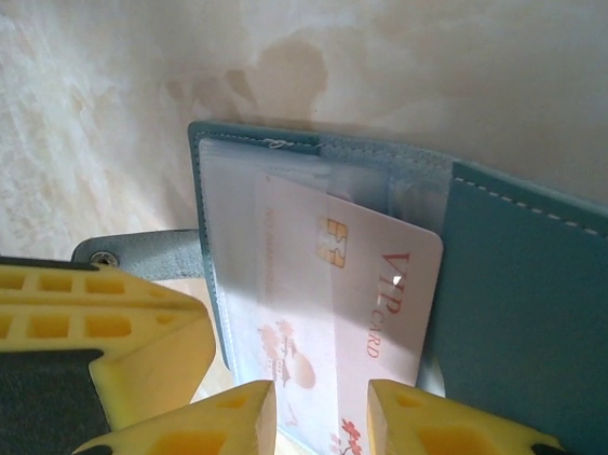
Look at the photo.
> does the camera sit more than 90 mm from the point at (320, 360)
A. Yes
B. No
A
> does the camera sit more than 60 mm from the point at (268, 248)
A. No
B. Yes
B
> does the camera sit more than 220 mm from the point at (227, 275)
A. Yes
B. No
B
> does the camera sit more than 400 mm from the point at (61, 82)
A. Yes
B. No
B
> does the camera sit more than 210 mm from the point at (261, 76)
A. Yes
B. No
B
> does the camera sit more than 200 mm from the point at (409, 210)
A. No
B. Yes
A
